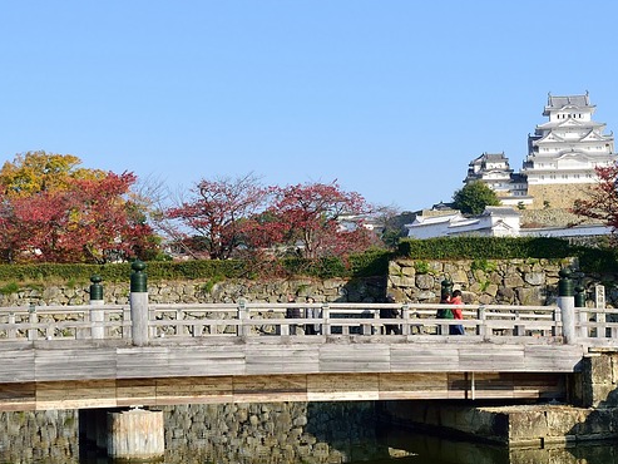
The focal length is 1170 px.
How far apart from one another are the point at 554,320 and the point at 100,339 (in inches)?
313

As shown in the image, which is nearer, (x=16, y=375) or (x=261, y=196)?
(x=16, y=375)

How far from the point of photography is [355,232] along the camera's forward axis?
34.4 m

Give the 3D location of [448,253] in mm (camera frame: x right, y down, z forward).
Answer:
(3821, 605, 31810)

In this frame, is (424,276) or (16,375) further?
(424,276)

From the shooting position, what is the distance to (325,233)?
110 ft

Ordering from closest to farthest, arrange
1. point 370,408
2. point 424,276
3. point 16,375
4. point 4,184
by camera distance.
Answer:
point 16,375
point 370,408
point 424,276
point 4,184

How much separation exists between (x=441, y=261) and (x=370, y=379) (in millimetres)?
13686

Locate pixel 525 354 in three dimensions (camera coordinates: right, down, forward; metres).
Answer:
(3.55, 2.00, 18.91)

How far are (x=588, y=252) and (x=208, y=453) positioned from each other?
14.4 m

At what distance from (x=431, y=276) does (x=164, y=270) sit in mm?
7645

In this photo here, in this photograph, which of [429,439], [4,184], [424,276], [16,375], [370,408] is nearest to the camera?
[16,375]

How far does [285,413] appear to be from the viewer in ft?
90.8

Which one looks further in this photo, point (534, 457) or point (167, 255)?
point (167, 255)

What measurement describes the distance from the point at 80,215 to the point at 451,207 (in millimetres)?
40769

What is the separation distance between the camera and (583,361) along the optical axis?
19.5 m

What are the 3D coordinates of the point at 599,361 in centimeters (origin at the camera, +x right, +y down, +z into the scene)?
(488, 218, 1934)

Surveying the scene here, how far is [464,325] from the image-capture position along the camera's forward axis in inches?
796

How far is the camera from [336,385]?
18366mm

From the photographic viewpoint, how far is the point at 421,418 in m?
22.3

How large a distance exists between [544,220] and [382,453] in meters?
40.6

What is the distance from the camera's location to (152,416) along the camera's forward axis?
17.9 m

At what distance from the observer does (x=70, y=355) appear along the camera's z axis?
16.7 metres
